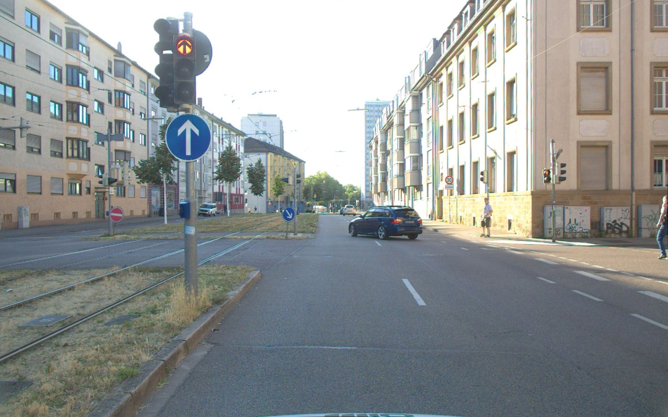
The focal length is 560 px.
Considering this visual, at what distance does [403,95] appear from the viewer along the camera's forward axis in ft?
214

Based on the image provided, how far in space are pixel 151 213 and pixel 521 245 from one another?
51.6 metres

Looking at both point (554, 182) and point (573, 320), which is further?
point (554, 182)

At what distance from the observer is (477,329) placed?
7.00 meters

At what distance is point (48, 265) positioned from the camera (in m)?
13.4

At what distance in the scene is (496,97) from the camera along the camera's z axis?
30298mm

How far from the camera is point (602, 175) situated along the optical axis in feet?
83.5

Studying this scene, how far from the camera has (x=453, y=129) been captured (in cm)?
3988

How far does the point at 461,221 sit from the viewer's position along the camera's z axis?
3734cm

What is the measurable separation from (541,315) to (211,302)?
458 cm

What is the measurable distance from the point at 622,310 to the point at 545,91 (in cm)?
1861

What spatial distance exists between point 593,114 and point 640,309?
744 inches

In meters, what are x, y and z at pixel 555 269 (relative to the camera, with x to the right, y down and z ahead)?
(5.16, 1.46, 13.38)

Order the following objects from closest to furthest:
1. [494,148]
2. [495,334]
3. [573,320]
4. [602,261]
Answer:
[495,334] < [573,320] < [602,261] < [494,148]

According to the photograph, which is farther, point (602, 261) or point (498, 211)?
point (498, 211)

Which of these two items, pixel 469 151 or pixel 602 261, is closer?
pixel 602 261

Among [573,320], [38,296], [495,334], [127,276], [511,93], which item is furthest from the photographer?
[511,93]

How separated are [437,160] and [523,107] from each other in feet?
63.3

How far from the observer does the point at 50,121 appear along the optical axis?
42.1m

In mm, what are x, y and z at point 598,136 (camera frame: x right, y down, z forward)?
(11637, -2929, 25219)

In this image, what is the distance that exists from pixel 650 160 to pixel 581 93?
4206mm

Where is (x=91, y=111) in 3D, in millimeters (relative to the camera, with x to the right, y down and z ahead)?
(-21673, -7837, 49067)

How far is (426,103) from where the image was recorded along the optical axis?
49.7m
